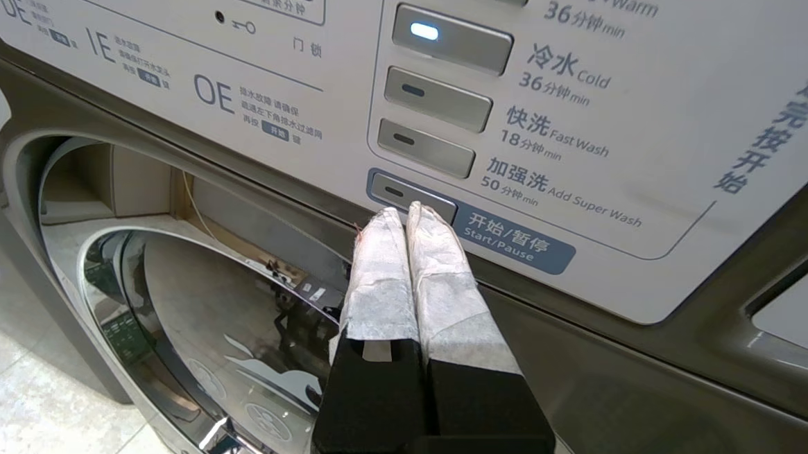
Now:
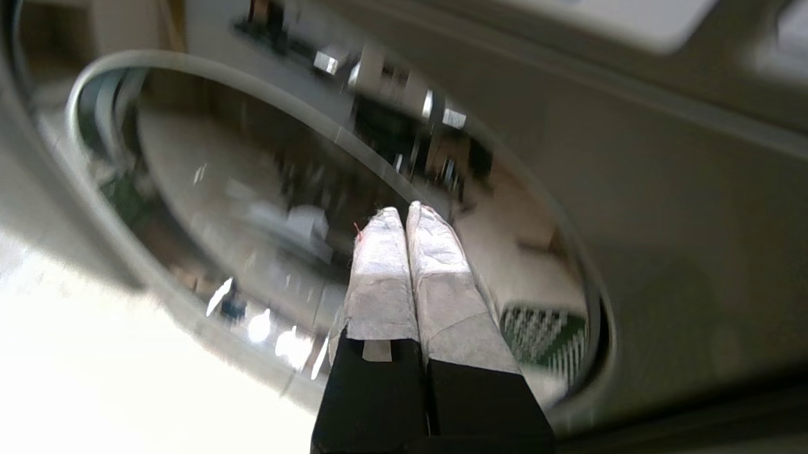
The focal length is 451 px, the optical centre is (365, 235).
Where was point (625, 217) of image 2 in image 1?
[625, 438]
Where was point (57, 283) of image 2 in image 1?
[44, 393]
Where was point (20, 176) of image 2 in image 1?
[26, 292]
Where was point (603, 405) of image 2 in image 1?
out of view
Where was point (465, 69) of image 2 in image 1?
hidden
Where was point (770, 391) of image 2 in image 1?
out of view
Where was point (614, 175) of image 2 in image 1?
[608, 401]
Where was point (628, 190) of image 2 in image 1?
[624, 416]
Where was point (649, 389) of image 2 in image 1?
out of view
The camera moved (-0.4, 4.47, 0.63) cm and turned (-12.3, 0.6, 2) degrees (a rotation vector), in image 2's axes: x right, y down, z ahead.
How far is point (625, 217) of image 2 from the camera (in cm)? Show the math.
Same point in image 1: (625, 438)
Lens distortion: small
Without the rotation = (625, 438) rotated by (12.3, -0.6, -2) degrees = (607, 321)
Disparity in y = 321 − 217 = 104 px
Pixels from centre = 321 − 235 = 86 px
Depth = (focal length × move down − pixels from centre × move ahead) / disparity = (451 × 4.47 − 86 × 0.63) / 104 = (2015.97 − 54.18) / 104 = 1961.79 / 104 = 18.9 cm
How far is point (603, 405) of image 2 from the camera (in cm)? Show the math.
Same point in image 1: out of view, so can't triangulate
Depth ≈ 34.2 cm
